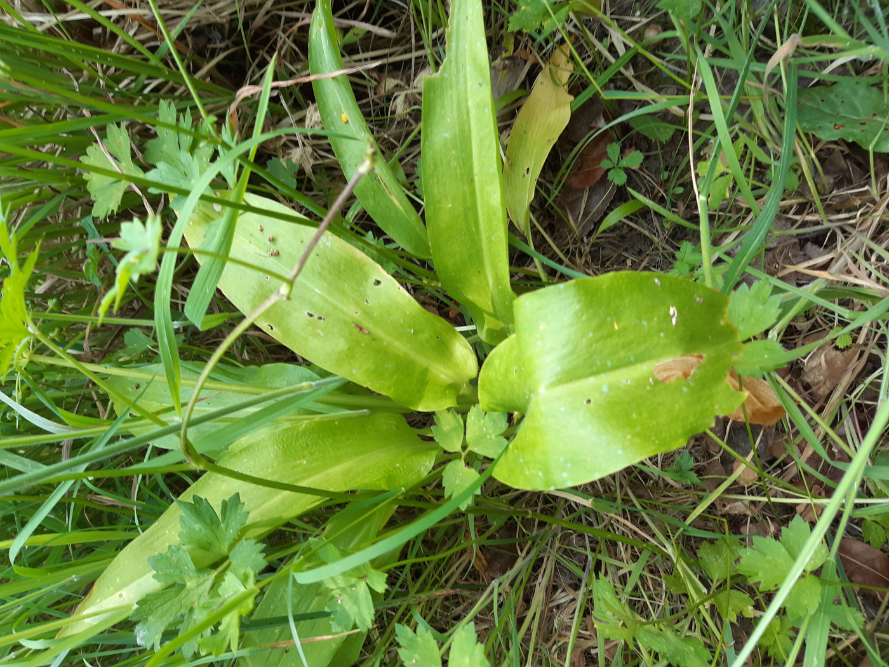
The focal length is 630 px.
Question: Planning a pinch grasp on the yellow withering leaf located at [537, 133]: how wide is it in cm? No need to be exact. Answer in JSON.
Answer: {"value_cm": 2}

